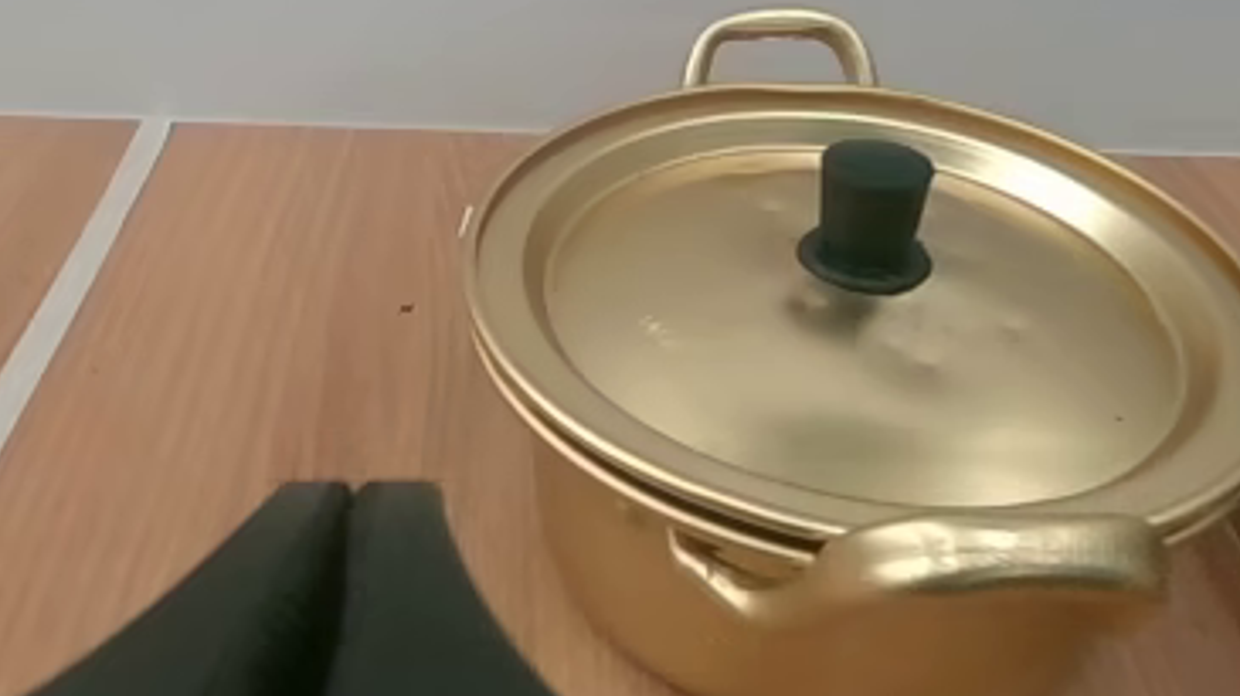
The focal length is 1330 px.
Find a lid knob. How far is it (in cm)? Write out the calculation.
Pixel: (864, 246)
Endpoints: (863, 293), (868, 141)
Apparent size = sqrt((868 - 863)**2 + (293 - 141)**2) = 152 px
True size ~ 3.2 cm
Depth = focal length * true size / apparent size = 1330 * 3.2 / 152 = 28.0 cm
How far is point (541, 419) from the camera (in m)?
0.25
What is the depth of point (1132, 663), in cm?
28.6
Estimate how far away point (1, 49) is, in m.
0.49
